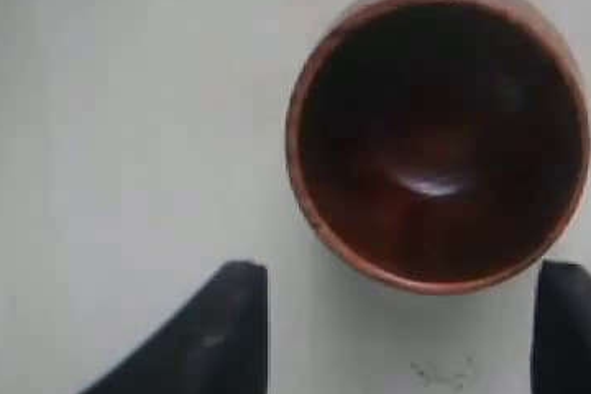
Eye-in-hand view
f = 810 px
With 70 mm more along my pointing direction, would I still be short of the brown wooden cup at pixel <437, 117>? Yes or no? Yes.
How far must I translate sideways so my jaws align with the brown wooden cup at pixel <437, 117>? About 1.0 cm to the right.
